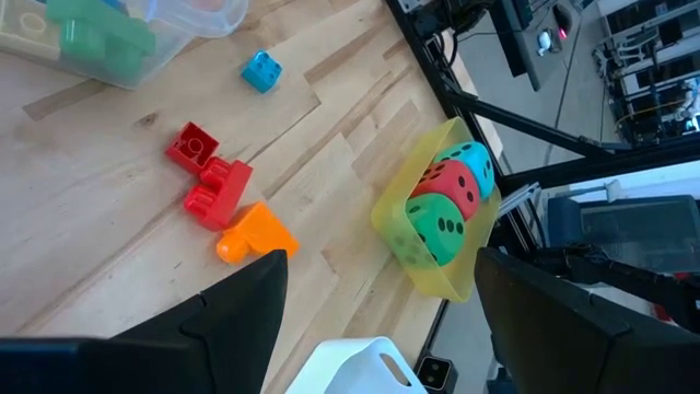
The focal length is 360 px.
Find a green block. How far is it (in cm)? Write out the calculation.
Position in the image: (433, 213)
Edge pixels: (421, 195), (458, 252)
Size in pixels = sqrt((458 - 421)^2 + (252 - 195)^2) = 68 px
Real size ≈ 9.1 cm
Distance from the camera = focal length * real size / size in pixels = 360 * 9.1 / 68 = 48.2 cm
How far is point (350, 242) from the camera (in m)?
0.46
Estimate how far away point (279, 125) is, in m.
0.41
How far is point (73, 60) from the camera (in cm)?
25.2
